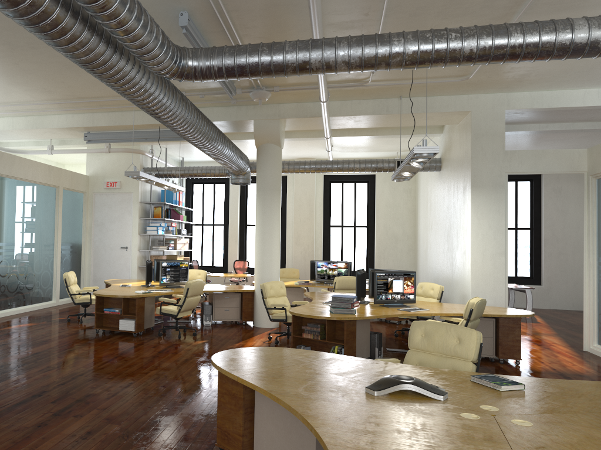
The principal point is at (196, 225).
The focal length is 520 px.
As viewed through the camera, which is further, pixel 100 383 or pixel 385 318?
pixel 385 318

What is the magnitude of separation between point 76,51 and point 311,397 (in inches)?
135

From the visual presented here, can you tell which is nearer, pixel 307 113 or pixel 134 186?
pixel 307 113

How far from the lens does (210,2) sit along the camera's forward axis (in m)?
5.87

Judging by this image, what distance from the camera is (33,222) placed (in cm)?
1228

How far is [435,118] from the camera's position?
32.3ft

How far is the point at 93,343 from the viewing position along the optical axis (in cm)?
847

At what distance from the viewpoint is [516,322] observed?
754 cm

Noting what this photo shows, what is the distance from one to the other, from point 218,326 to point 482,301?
16.2ft

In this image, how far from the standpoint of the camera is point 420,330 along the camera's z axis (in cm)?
466

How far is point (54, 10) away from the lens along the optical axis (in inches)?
157

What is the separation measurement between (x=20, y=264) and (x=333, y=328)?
7.48 m

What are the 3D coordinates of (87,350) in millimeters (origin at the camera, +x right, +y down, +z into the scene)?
(-1664, 1906, 7918)

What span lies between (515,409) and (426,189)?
1197 cm

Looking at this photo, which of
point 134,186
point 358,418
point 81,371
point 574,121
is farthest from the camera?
point 134,186

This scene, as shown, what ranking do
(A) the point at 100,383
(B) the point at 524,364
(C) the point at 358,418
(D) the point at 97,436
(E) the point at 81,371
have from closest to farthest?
1. (C) the point at 358,418
2. (D) the point at 97,436
3. (A) the point at 100,383
4. (E) the point at 81,371
5. (B) the point at 524,364

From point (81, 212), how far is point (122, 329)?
20.2ft

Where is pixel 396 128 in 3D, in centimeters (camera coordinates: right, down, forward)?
(463, -225, 1206)

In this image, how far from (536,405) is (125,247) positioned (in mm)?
11966

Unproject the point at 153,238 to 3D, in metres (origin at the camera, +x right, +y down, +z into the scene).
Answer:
(-1.29, 0.39, 15.54)

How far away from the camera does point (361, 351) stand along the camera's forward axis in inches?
290

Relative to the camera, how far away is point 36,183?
1232 cm

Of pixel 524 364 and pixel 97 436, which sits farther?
pixel 524 364
